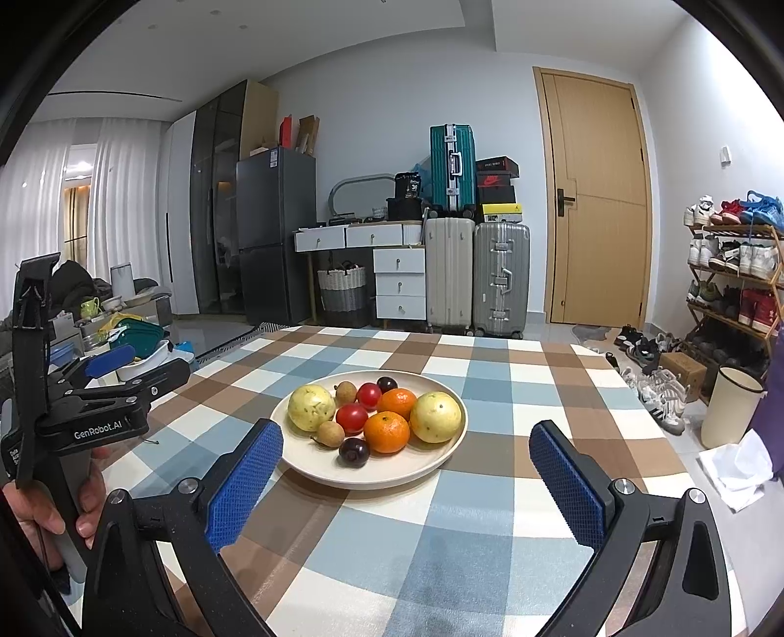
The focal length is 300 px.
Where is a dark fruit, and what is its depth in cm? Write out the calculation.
Position in the image: (355, 452)
Edges: (340, 445), (368, 459)
Apparent size = sqrt((368 - 340)**2 + (459 - 445)**2) = 31 px
Actual size ~ 2.6 cm
Distance = focal length * actual size / apparent size = 300 * 2.6 / 31 = 25.2 cm
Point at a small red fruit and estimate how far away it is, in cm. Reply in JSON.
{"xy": [368, 394], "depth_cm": 31.9}
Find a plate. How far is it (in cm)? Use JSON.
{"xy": [314, 461], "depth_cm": 24.2}
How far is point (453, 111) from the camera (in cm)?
202.4
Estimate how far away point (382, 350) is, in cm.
52.1
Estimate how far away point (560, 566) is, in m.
0.133
